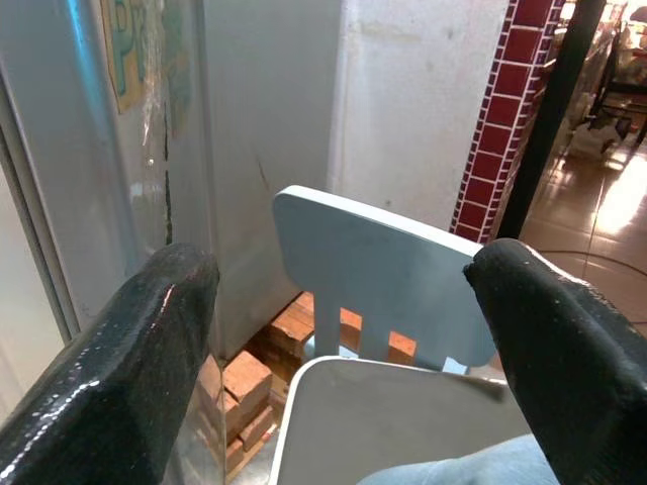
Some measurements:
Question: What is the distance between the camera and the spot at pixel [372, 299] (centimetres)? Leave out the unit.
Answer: 59.5

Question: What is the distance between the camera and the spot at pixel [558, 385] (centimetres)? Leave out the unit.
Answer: 7.1

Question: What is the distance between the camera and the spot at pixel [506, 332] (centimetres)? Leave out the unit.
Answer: 8.8

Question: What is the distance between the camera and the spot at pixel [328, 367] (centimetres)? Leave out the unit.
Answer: 56.7

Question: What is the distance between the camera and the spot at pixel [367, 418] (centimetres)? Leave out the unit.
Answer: 50.2

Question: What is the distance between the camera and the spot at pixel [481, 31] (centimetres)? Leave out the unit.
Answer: 69.1

